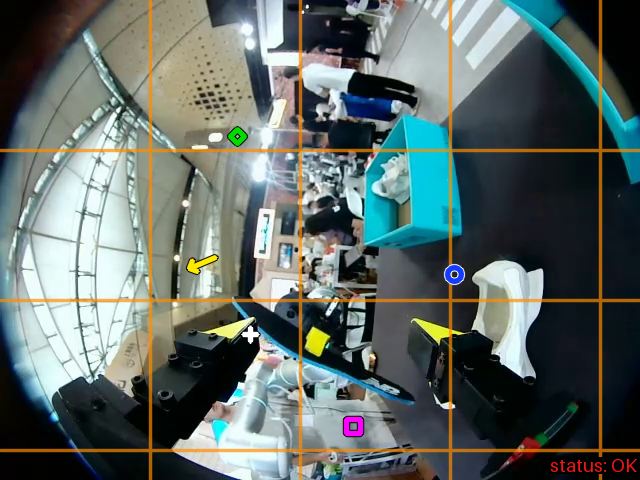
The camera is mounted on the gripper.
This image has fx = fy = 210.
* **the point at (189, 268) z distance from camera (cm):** 535.3
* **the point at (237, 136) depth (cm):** 537.8
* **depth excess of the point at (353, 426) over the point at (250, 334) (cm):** 68.5
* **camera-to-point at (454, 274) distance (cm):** 44.0
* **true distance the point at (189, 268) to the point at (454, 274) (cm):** 685.1
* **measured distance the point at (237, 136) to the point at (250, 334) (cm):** 694.7
